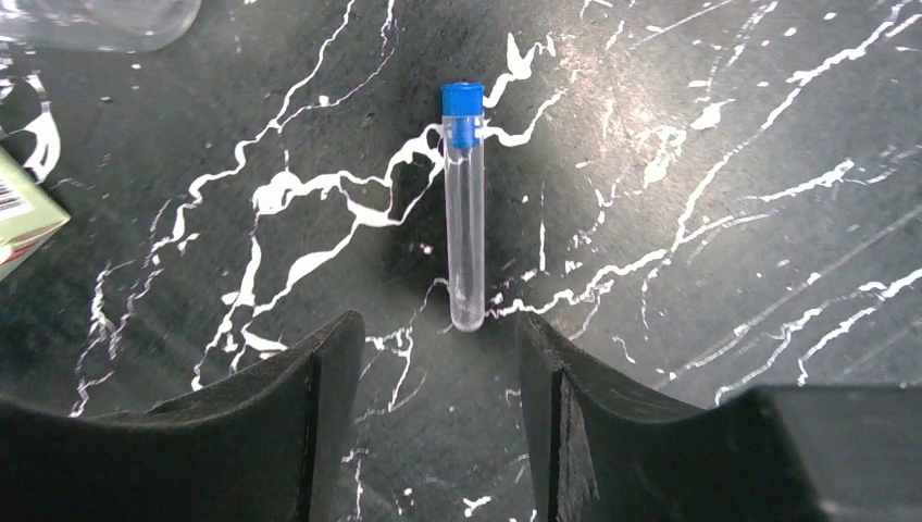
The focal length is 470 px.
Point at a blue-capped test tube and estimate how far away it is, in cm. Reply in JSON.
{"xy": [465, 234], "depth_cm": 16.9}
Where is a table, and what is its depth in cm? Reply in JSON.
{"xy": [707, 272], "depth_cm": 16.5}
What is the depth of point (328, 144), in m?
0.161
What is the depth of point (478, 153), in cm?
15.7
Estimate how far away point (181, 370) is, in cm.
20.3
